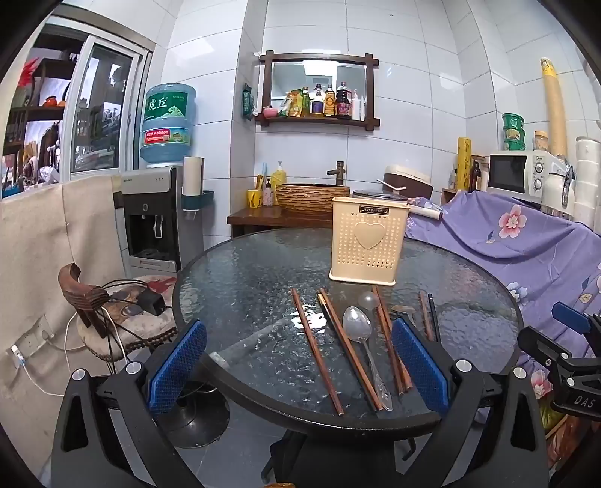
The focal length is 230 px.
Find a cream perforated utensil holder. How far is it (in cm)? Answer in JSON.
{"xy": [368, 231], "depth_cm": 40.5}
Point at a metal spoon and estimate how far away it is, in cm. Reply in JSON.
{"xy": [355, 322], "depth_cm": 29.0}
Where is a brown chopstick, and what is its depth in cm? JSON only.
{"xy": [370, 392], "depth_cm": 19.4}
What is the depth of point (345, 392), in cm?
20.2
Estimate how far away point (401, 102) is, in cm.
118.7
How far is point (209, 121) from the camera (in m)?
0.971
